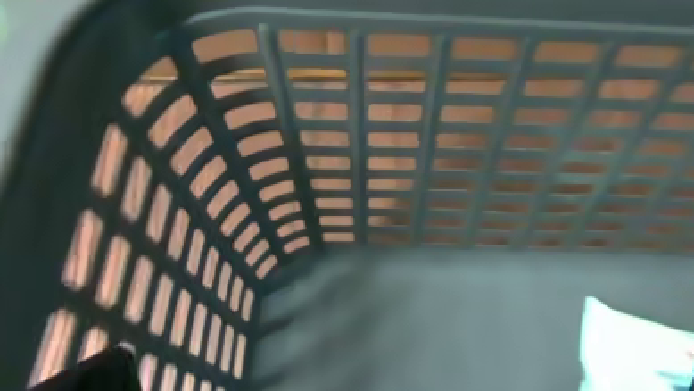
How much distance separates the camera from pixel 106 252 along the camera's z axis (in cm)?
22.4

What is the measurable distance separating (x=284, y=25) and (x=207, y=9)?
0.03 metres

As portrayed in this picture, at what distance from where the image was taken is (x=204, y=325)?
12.40 inches

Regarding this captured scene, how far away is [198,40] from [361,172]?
120 millimetres

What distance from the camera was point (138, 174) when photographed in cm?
25.3

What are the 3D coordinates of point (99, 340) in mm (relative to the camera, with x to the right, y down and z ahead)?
(-89, 52, 221)

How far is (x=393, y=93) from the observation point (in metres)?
0.27

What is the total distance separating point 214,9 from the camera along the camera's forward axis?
0.23m

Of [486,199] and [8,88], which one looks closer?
[8,88]

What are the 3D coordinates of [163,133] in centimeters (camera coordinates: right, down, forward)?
(-8.2, -2.9, 27.3)

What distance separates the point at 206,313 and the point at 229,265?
38mm

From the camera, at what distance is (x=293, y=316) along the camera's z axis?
0.40 meters

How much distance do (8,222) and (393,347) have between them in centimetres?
26.8

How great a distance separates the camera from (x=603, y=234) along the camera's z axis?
1.228 feet

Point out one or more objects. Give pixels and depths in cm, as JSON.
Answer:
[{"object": "tissue pack", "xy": [657, 374], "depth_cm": 35.1}]

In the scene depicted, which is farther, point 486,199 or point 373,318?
point 373,318

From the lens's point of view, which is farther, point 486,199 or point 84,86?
point 486,199

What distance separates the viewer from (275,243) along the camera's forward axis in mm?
383
